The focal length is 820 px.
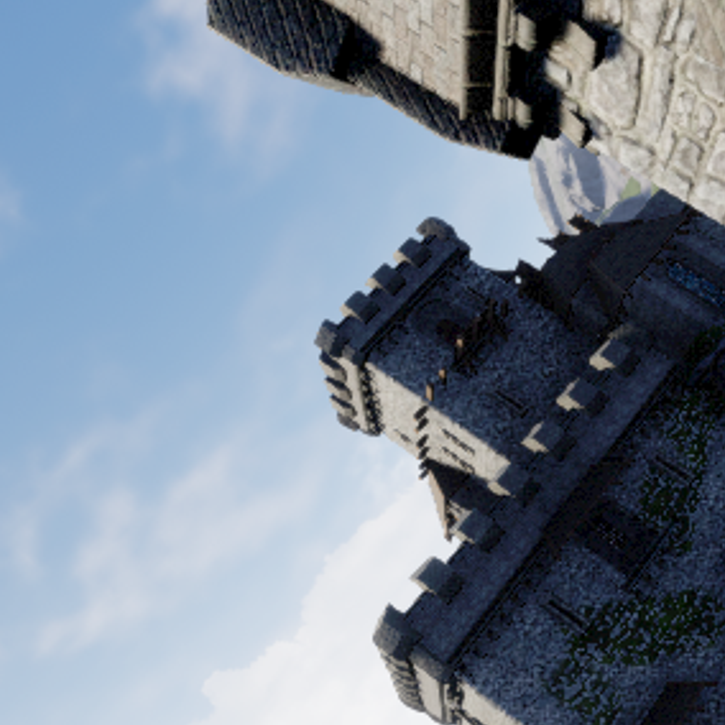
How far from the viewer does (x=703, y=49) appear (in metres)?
4.54

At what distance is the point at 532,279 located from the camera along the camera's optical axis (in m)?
53.0

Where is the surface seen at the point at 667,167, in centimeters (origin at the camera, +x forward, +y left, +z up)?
(808, -307, 190)

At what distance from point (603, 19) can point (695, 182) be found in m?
1.72

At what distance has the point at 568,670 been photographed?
34.2 metres

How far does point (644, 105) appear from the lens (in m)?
7.81

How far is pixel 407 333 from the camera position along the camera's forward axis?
5071 centimetres

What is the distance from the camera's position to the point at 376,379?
50908mm

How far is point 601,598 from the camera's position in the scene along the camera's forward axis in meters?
35.7

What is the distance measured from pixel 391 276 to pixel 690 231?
17876 mm

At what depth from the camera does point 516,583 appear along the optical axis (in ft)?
119

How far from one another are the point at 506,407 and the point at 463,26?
40.2 m

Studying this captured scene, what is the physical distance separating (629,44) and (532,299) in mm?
44545

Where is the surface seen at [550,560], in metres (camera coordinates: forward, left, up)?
(36.95, -8.99, -9.47)

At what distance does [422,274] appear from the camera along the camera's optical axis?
52.3 meters

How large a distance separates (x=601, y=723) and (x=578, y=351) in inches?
912

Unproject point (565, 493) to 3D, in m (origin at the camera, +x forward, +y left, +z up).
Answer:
(38.15, -9.97, -6.47)

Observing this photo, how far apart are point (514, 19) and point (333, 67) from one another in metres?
2.52
